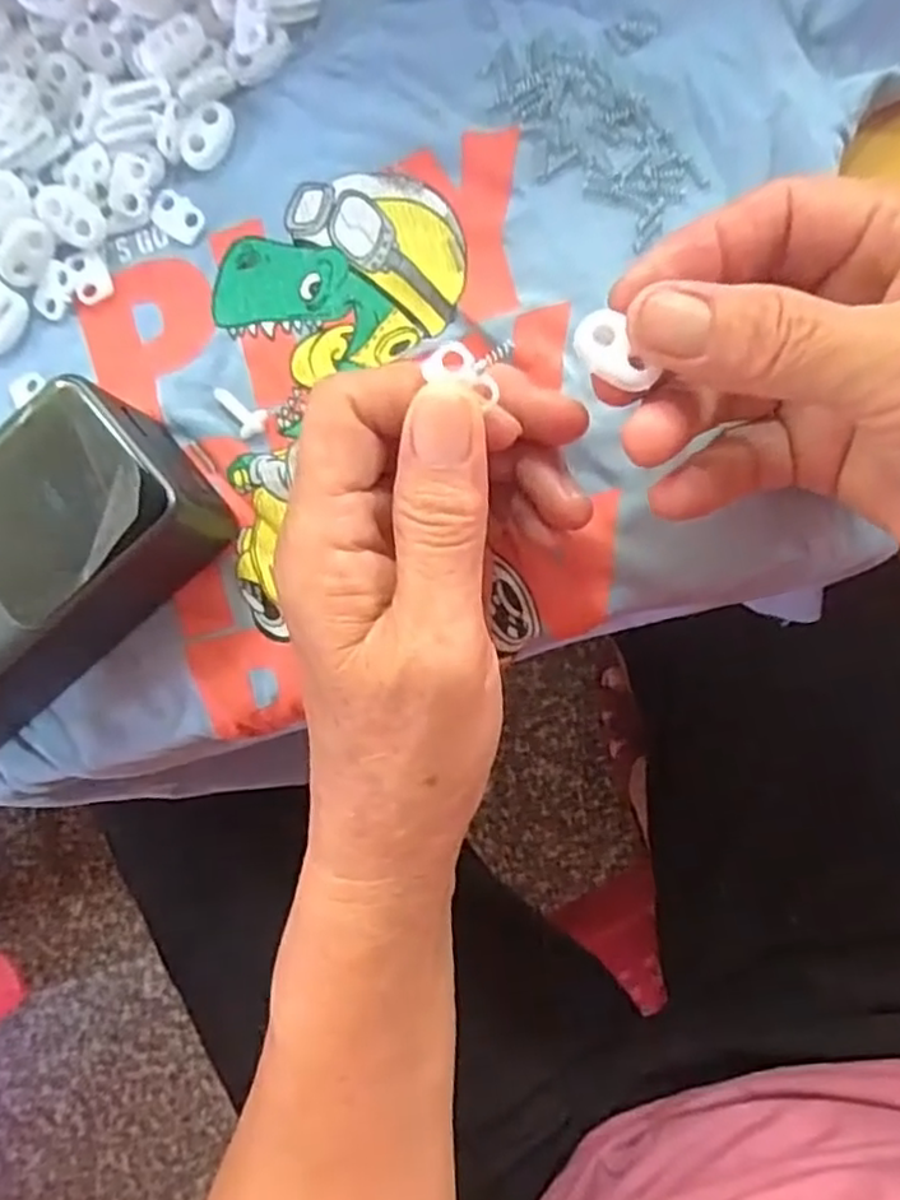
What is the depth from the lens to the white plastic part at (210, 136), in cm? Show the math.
Edges: (208, 102), (207, 171)
Physical span across the view ≈ 2.3 cm
Apparent span = √((208 - 207)² + (171 - 102)²) = 69 px
Focal length ≈ 810 px
Depth = focal length · physical span / apparent span = 810 · 2.3 / 69 = 27.0 cm
